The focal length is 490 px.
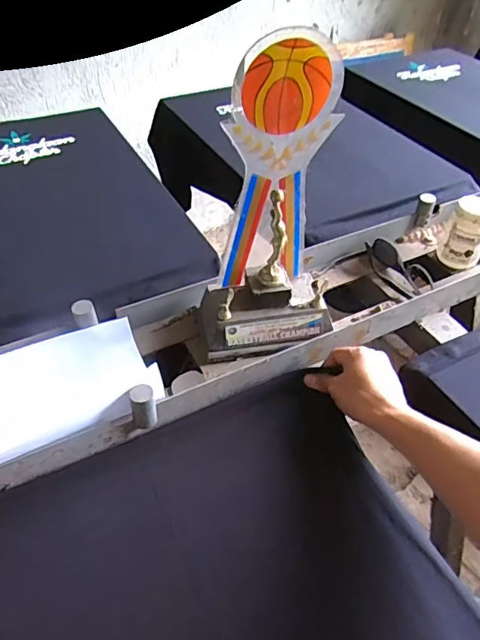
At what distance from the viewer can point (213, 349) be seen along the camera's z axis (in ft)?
2.017

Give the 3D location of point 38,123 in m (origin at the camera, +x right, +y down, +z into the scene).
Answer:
(-0.448, -0.438, 1.091)

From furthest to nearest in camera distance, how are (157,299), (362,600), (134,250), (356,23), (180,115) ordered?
(356,23), (180,115), (134,250), (157,299), (362,600)

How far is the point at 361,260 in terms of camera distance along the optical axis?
0.759 m

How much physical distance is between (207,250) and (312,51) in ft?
1.216

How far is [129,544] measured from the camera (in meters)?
0.453

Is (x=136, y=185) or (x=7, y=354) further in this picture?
(x=136, y=185)

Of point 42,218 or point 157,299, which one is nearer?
point 157,299

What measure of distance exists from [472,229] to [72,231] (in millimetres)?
619

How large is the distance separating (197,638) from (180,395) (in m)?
0.229

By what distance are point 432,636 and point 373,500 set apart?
0.382 feet

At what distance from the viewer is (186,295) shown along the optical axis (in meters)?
0.668

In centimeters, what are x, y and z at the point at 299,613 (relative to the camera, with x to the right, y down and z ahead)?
(5.0, 25.0, 41.6)

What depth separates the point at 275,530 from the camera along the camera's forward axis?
45.8 cm

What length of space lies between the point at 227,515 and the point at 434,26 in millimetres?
2398

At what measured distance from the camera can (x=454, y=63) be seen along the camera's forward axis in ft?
4.650

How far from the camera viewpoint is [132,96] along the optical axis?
1857 millimetres

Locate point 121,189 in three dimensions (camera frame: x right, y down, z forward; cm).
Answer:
(-21.4, -23.5, 88.4)

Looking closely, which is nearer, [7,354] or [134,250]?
[7,354]

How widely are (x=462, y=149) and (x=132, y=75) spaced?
4.092ft

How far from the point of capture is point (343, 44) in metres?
2.060

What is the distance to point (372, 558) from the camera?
44.4cm

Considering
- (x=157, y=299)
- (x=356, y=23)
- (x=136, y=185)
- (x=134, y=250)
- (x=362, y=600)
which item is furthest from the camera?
(x=356, y=23)
